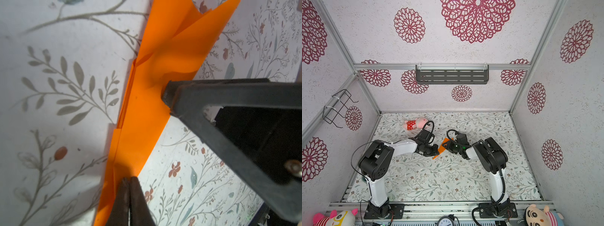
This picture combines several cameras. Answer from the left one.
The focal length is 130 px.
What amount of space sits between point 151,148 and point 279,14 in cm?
28.8

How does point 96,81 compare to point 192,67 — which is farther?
point 192,67

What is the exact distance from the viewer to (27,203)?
0.192ft

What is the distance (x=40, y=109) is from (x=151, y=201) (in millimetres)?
117

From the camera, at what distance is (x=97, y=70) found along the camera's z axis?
0.231ft

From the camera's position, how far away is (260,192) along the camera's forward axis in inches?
2.94

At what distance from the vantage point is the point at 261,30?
0.666ft

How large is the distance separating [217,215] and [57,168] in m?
0.265

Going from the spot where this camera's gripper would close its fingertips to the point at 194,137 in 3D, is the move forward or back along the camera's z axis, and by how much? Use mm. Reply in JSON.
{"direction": "forward", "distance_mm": 54}

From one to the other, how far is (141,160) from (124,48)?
80 mm

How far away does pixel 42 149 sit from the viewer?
2.32 inches

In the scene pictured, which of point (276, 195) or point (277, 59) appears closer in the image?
point (276, 195)

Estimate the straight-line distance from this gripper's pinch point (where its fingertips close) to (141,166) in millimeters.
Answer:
16

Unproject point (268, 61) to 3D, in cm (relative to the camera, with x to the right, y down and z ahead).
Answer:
(19.0, -8.0, 24.3)

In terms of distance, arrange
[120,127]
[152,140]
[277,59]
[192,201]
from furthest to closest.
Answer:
1. [277,59]
2. [192,201]
3. [152,140]
4. [120,127]

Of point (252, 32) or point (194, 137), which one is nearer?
point (194, 137)

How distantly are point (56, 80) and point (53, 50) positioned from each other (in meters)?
0.014

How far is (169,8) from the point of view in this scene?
0.301 feet

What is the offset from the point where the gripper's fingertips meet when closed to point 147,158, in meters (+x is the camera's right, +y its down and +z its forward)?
(0.012, -0.015, 0.014)

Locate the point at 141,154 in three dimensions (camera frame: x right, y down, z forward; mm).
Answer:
(-9, 32, 102)

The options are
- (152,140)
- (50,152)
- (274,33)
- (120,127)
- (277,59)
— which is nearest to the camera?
(50,152)

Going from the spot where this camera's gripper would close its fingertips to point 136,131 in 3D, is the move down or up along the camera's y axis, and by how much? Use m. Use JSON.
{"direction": "up", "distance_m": 0.037}

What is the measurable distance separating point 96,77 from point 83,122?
0.026 metres

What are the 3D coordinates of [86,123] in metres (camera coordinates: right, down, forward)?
(-0.039, 0.006, 0.072)

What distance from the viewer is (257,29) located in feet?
0.641

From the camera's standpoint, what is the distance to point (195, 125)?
0.073 metres

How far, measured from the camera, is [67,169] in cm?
6.9
